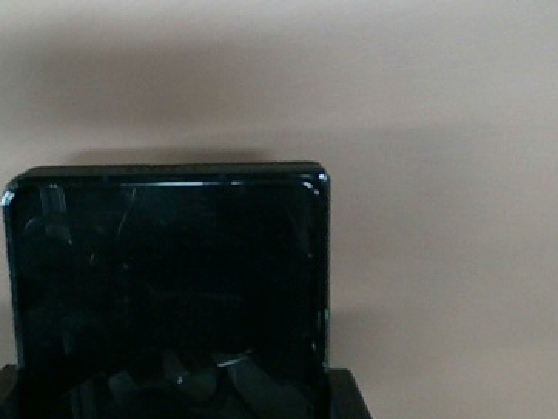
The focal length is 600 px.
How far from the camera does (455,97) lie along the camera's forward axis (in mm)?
172

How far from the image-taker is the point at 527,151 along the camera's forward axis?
0.181 m

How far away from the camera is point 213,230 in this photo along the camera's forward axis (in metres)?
0.129

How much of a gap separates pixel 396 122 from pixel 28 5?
106mm

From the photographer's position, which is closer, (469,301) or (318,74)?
(318,74)

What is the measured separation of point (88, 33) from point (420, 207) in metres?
0.107

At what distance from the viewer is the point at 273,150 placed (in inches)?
6.69

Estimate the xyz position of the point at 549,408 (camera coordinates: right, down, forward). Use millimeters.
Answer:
(90, 66, 215)

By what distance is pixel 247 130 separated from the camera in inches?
6.57

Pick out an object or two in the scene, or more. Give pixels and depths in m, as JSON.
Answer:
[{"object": "squarish black phone", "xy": [164, 296], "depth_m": 0.131}]

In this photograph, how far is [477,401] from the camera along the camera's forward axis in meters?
0.210

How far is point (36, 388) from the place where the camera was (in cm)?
13.3

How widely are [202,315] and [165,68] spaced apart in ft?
0.222

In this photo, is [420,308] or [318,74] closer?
[318,74]

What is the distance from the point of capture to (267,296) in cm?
13.3

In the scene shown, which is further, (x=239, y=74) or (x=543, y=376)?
(x=543, y=376)

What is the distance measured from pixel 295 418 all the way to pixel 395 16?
10.5 centimetres

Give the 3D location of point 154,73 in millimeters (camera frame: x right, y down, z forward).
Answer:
(-34, -37, 158)
